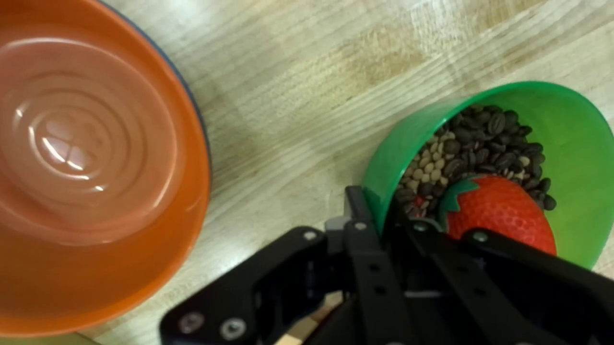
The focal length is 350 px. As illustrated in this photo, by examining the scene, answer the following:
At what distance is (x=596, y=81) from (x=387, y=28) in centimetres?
12.5

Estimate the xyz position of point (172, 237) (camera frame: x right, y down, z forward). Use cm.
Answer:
(-5.4, 2.6, 14.1)

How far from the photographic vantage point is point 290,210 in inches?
7.37

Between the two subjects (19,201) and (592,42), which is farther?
(592,42)

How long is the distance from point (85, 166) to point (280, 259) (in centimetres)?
10.9

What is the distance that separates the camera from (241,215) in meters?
0.18

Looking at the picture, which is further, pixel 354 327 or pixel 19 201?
pixel 19 201

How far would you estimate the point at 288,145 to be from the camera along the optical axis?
176 millimetres

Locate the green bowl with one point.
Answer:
[572, 143]

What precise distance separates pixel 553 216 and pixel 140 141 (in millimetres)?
217

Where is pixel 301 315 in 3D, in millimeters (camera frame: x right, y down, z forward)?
(-2, 47, 115)

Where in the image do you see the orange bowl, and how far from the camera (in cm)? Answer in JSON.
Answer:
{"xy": [91, 273], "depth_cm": 14.9}

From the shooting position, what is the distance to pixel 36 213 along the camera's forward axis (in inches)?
6.17

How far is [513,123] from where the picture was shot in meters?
0.19

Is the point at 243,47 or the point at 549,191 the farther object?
the point at 549,191

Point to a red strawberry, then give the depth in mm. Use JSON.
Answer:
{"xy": [501, 215], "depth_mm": 166}

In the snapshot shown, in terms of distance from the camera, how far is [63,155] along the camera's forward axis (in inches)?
6.10

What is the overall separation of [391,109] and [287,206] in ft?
0.24

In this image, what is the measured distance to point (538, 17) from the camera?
177 mm

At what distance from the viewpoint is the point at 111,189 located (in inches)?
6.35
